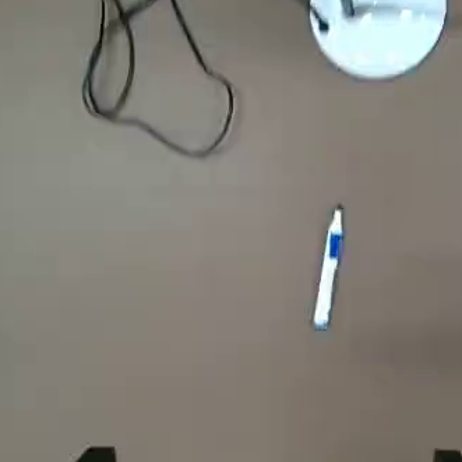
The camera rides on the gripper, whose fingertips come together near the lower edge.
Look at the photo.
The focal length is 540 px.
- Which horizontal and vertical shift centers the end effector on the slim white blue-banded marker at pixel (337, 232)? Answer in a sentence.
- Aiming the tool tip at the slim white blue-banded marker at pixel (337, 232) without moving forward requires 33 millimetres right and 50 millimetres up.
